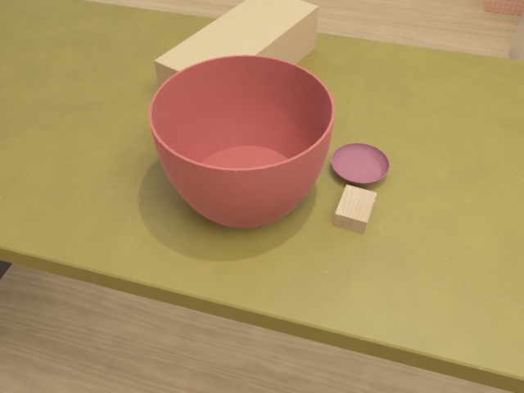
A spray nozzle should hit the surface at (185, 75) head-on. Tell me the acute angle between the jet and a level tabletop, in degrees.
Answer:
2°
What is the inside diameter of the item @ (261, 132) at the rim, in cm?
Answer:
18 centimetres
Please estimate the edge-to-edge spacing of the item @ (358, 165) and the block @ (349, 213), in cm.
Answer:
1 centimetre
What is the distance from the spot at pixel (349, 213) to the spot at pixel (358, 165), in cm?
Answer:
9 centimetres
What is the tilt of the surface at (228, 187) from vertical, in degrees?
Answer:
3°
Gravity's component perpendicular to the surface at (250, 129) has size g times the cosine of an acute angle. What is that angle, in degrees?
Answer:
66°
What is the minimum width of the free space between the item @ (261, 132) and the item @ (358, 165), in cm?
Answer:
3 centimetres
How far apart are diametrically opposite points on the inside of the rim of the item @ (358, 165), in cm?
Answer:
7 centimetres
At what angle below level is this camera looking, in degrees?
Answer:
47°
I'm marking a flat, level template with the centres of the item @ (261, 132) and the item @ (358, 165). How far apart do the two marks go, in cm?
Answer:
14 centimetres
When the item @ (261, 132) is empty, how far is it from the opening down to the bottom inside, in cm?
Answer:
11 centimetres
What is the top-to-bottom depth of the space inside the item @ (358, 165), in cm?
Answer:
1 centimetre
